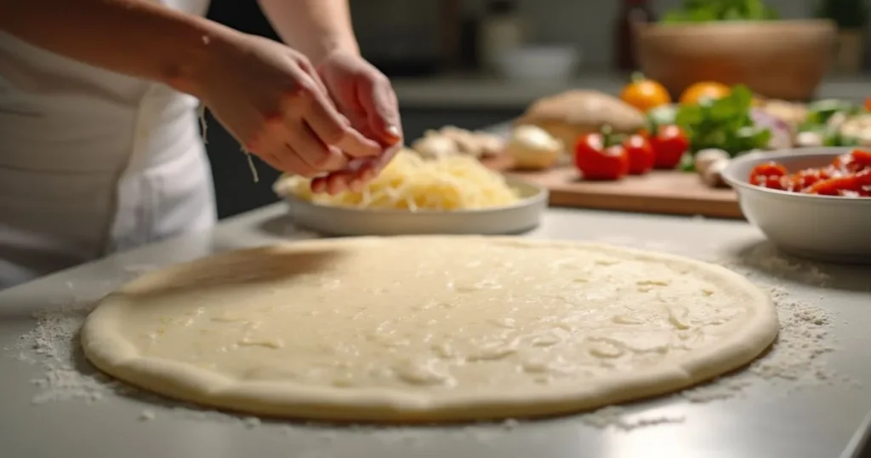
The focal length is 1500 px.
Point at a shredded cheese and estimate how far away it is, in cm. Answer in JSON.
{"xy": [416, 186], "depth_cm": 133.1}
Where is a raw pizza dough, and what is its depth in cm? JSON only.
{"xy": [427, 330], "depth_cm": 102.6}
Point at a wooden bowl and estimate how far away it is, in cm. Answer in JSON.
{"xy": [739, 55], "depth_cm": 201.6}
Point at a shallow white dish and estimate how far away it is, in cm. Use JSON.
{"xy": [424, 219], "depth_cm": 130.4}
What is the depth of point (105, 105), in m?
1.298
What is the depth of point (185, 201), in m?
1.409
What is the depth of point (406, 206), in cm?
132.5
